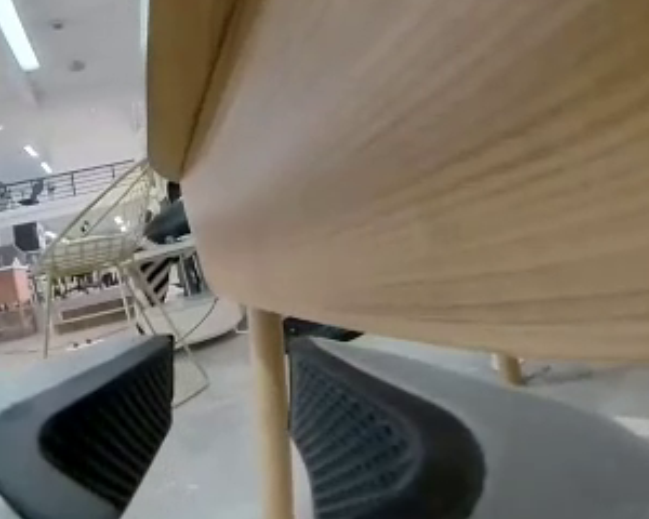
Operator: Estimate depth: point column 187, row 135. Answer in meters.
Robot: ~0.201 meters
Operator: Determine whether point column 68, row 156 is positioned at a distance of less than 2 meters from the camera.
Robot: no
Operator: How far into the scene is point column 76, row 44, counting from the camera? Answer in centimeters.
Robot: ~212.8 centimeters
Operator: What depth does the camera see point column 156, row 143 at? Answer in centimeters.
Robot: ~20.6 centimeters
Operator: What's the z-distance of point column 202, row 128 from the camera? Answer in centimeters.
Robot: ~18.1 centimeters
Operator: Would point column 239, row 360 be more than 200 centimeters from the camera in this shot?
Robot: no
